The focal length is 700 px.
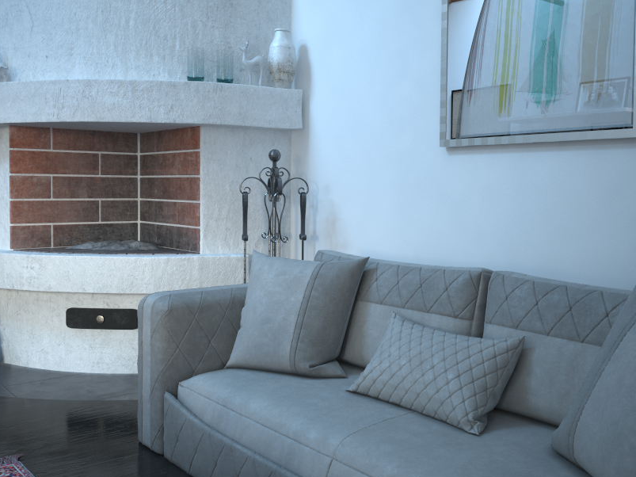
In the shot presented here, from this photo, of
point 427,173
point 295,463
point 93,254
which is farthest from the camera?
point 93,254

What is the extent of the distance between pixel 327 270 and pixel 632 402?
134 centimetres

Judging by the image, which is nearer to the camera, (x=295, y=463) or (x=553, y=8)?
(x=295, y=463)

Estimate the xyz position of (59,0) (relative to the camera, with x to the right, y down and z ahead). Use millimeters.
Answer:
(-1433, -1319, 3904)

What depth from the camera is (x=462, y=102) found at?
3.09 meters

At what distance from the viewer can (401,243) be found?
3.47 meters

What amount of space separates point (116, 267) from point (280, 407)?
72.4 inches

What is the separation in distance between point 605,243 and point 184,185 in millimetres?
2380

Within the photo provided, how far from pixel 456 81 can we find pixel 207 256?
5.41 ft

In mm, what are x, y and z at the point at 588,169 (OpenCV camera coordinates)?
(1040, -263, 2652)

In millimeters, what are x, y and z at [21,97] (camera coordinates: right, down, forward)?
(-1601, -762, 3840)

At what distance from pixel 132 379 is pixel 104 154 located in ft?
4.65

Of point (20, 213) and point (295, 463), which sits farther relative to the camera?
point (20, 213)

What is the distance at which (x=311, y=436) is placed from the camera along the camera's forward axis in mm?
2091

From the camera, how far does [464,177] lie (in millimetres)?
3140

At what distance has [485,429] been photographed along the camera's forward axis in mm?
2022

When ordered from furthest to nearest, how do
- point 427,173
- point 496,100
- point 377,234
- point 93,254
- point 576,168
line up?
point 93,254 > point 377,234 > point 427,173 > point 496,100 > point 576,168

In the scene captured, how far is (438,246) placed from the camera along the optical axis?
10.8 ft

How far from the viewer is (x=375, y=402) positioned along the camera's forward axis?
2284 millimetres

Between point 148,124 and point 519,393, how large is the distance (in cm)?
255

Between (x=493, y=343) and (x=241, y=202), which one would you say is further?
(x=241, y=202)

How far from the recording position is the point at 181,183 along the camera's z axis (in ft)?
13.4

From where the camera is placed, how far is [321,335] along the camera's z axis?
8.54 feet
